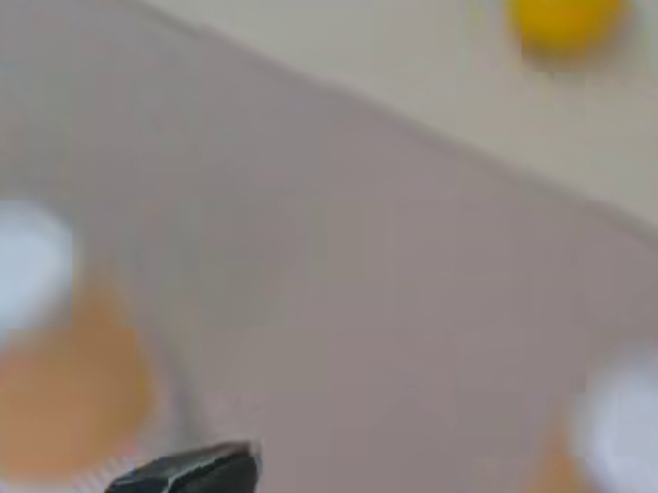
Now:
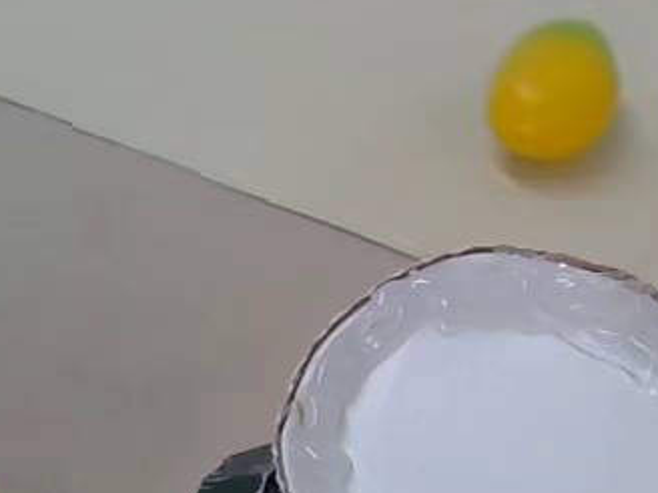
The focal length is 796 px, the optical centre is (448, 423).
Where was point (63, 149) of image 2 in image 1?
[123, 27]
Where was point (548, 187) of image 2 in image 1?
[560, 74]
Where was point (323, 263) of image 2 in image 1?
[364, 143]
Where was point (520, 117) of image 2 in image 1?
[538, 10]
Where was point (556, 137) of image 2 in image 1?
[569, 29]
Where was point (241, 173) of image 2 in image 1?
[286, 55]
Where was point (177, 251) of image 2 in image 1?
[237, 129]
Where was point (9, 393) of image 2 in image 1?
[115, 253]
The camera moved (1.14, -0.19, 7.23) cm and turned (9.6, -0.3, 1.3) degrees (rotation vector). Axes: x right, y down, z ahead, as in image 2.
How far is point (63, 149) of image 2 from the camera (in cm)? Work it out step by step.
Same point in image 1: (123, 27)
Lens distortion: small
With the camera's turn undone = (123, 27) rotated by (-9.6, 0.3, -1.3) degrees = (142, 189)
Parallax in x = 142 - 63 = 79 px
Pixels from centre = 142 - 448 = -306 px
Depth = (focal length × move right - pixels from centre × move ahead) / parallax = (796 × 1.14 - (-306) × 7.23) / 79 = (907.44 - (-2212.38)) / 79 = 3119.82 / 79 = 39.5 cm
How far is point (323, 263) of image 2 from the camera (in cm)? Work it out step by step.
Same point in image 1: (364, 143)
Lens distortion: small
With the camera's turn undone = (364, 143) rotated by (-9.6, 0.3, -1.3) degrees = (367, 288)
Parallax in x = 367 - 323 = 44 px
Pixels from centre = 367 - 448 = -81 px
Depth = (focal length × move right - pixels from centre × move ahead) / parallax = (796 × 1.14 - (-81) × 7.23) / 44 = (907.44 - (-585.63)) / 44 = 1493.07 / 44 = 33.9 cm
